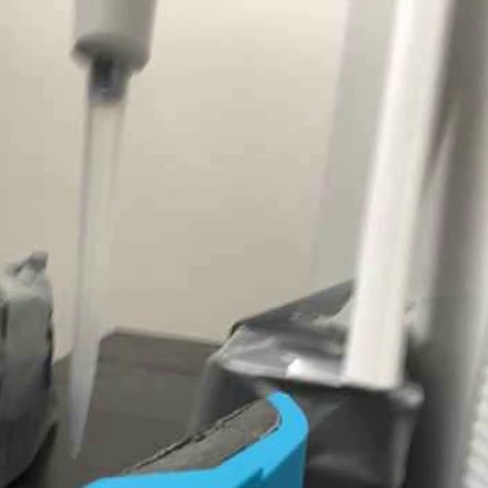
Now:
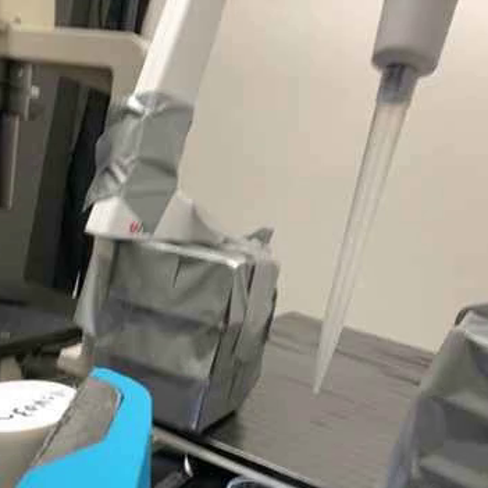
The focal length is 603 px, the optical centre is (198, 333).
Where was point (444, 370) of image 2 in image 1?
[208, 405]
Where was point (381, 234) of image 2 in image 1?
[191, 237]
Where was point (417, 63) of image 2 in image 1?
[125, 53]
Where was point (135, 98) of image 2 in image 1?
out of view
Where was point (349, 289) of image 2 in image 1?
[94, 327]
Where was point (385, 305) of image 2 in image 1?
[208, 308]
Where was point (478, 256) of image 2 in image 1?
[285, 248]
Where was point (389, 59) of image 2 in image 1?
[93, 50]
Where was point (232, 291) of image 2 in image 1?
out of view
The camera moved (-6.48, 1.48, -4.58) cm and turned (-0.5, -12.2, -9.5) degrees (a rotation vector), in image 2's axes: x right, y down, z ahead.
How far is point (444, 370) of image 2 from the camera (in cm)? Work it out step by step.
Same point in image 1: (208, 405)
Lens distortion: small
With the camera's turn undone = (208, 405) rotated by (0.5, 12.2, 9.5) degrees = (326, 413)
Shift in x = 326 - 444 = -118 px
Pixels from centre = 326 - 198 = 128 px
Depth = (focal length * move right - pixels from centre * move ahead) / shift = (603 * (-6.48) - 128 * (-4.58)) / (-118) = (-3907.44 - (-586.24)) / (-118) = -3321.2 / (-118) = 28.1 cm
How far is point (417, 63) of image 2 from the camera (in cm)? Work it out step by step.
Same point in image 1: (125, 53)
Lens distortion: small
With the camera's turn undone = (125, 53) rotated by (0.5, 12.2, 9.5) degrees = (301, 48)
Shift in x = 301 - 417 = -116 px
Pixels from centre = 301 - 198 = 103 px
Depth = (focal length * move right - pixels from centre * move ahead) / shift = (603 * (-6.48) - 103 * (-4.58)) / (-116) = (-3907.44 - (-471.74)) / (-116) = -3435.7 / (-116) = 29.6 cm
